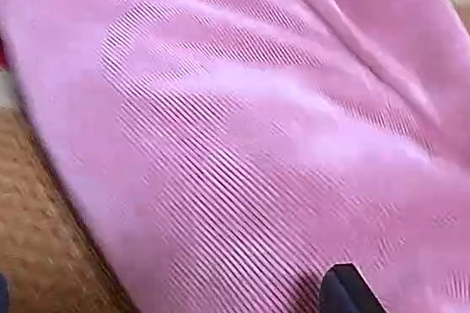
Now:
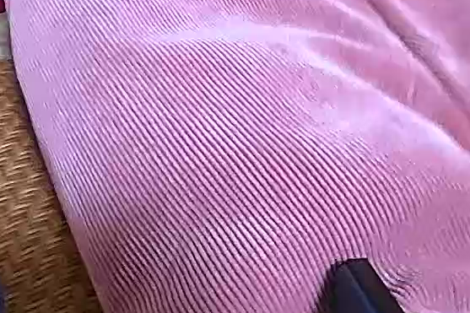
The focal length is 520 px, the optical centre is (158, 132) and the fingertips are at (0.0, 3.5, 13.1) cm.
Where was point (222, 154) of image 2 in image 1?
[230, 182]
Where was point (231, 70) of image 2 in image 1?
[228, 109]
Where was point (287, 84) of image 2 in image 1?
[277, 119]
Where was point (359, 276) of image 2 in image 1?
[346, 281]
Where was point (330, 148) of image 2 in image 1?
[318, 172]
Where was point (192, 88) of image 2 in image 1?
[195, 126]
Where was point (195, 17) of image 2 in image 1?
[191, 65]
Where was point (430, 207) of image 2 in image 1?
[409, 215]
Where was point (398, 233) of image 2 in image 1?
[381, 239]
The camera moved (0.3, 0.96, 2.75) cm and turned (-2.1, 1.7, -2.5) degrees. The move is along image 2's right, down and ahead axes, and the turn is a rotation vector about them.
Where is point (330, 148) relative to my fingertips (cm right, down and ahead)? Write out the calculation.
In image 1: (318, 172)
Lens distortion: too large to triangulate
Depth ≈ 14.1 cm
Right of the camera ≈ 4.8 cm
Down from the camera ≈ 0.5 cm
Offset = (right, down, depth) − fingertips = (4.8, 0.5, 14.1) − (0.0, 3.5, 13.1) = (4.8, -3.0, 1.0) cm
Would the fingertips close on that exact spot? no
